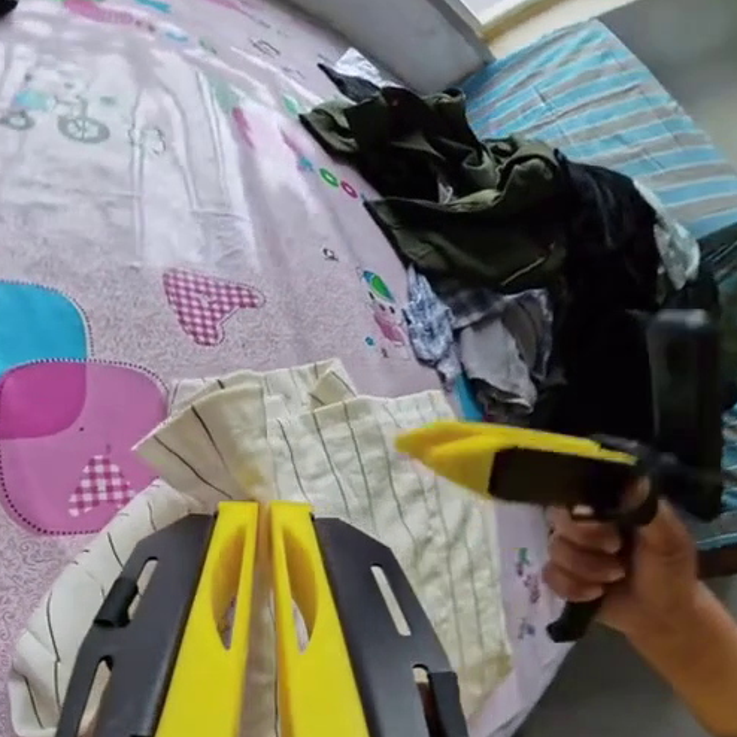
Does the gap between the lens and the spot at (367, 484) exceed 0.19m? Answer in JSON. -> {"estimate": true}
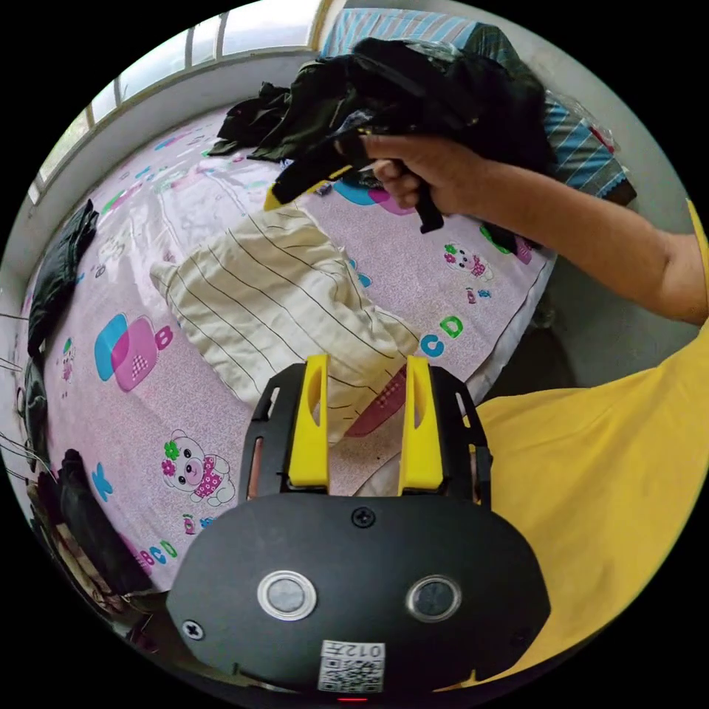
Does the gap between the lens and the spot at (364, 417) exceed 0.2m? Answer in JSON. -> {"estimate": true}
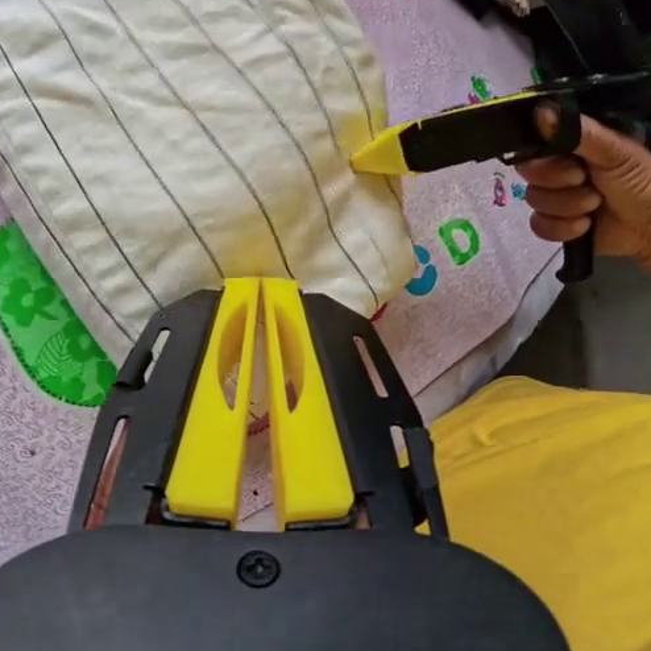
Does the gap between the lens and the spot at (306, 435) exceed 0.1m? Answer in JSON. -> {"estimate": false}
